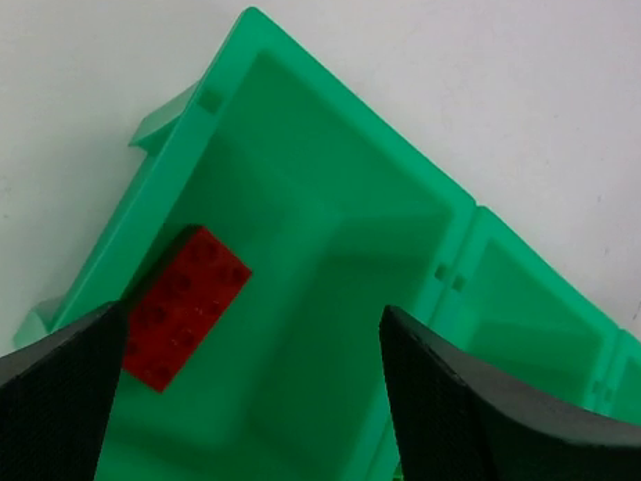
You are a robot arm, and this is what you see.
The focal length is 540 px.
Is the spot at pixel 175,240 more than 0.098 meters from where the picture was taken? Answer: Yep.
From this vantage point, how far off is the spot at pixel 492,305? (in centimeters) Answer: 30.1 centimeters.
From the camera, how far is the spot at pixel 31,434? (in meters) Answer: 0.088 meters.
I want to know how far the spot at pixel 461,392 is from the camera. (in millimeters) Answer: 89 millimeters.
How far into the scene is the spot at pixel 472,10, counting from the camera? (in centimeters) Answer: 33.3 centimeters.
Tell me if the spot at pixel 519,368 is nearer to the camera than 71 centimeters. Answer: Yep.
